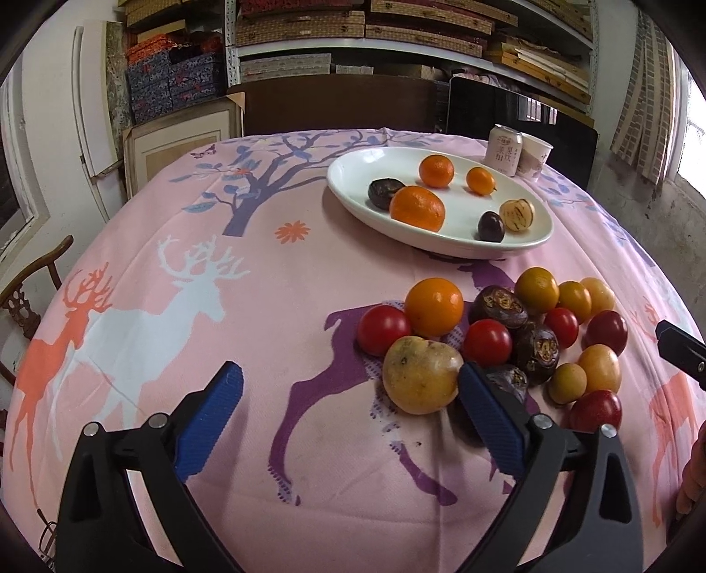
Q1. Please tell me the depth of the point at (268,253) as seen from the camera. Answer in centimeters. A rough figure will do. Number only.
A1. 22

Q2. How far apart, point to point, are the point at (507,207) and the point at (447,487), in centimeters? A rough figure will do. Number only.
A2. 26

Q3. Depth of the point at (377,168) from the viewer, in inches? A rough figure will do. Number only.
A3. 13

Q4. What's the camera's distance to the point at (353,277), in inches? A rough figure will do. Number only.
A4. 8

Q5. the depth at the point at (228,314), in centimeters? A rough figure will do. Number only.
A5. 17

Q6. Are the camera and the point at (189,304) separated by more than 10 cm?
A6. Yes

